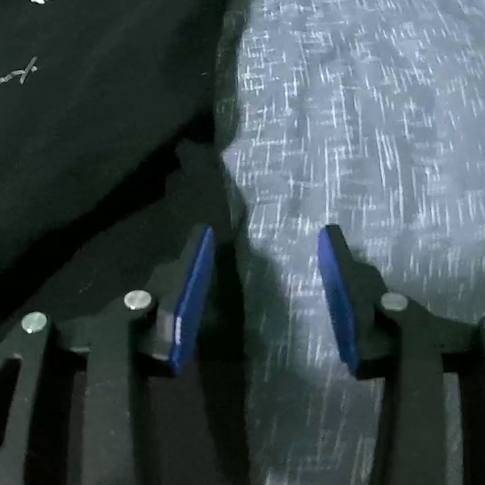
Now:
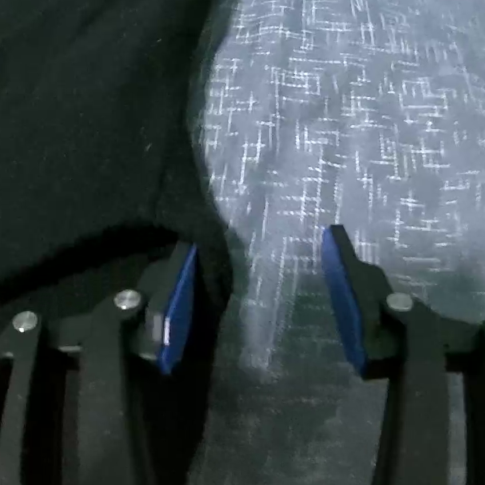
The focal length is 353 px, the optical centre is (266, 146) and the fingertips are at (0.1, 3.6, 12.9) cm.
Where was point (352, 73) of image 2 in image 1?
[353, 27]
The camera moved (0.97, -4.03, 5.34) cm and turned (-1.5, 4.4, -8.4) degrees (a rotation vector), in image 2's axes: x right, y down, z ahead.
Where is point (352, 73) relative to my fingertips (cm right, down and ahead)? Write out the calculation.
Match in image 1: (353, 27)
Lens distortion: too large to triangulate
Depth ≈ 17.1 cm
Right of the camera ≈ 4.3 cm
Down from the camera ≈ -3.7 cm
Offset = (right, down, depth) - fingertips = (4.3, -3.7, 17.1) - (0.1, 3.6, 12.9) = (4.2, -7.3, 4.2) cm
If I closed now, would that point be between the fingertips? no
